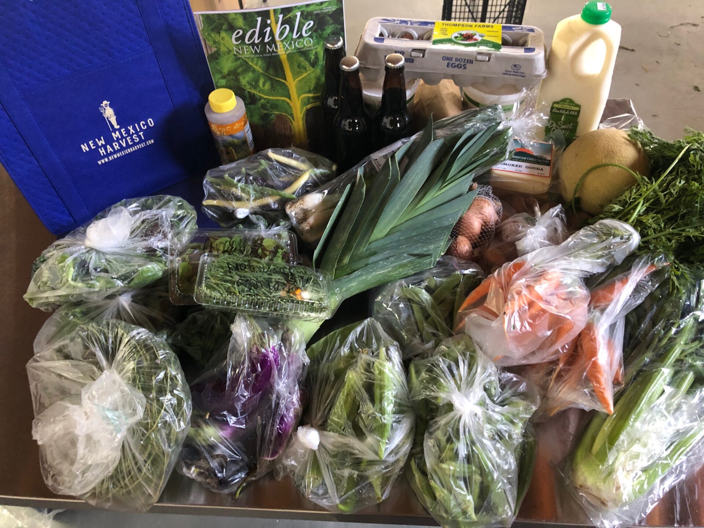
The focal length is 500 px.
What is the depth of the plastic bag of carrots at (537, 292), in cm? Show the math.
Edge pixels: (623, 221), (493, 362)
True span ≈ 28.3 cm
Span in the image = √((623 − 493)² + (362 − 221)²) = 192 px
Distance = focal length × true span ÷ span in the image = 500 × 28.3 ÷ 192 = 73.7 cm
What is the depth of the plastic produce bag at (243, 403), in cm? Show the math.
Edge pixels: (260, 317), (229, 492)
True span ≈ 25.6 cm
Span in the image = √((260 − 229)² + (492 − 317)²) = 178 px
Distance = focal length × true span ÷ span in the image = 500 × 25.6 ÷ 178 = 71.9 cm
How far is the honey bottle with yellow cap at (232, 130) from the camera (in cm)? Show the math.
Edge pixels: (218, 88), (240, 159)
True span ≈ 13.9 cm
Span in the image = √((240 − 218)² + (159 − 88)²) = 74 px
Distance = focal length × true span ÷ span in the image = 500 × 13.9 ÷ 74 = 93.9 cm
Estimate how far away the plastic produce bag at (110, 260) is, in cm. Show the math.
Edge pixels: (24, 299), (196, 213)
True span ≈ 29.2 cm
Span in the image = √((196 − 24)² + (299 − 213)²) = 192 px
Distance = focal length × true span ÷ span in the image = 500 × 29.2 ÷ 192 = 76.0 cm
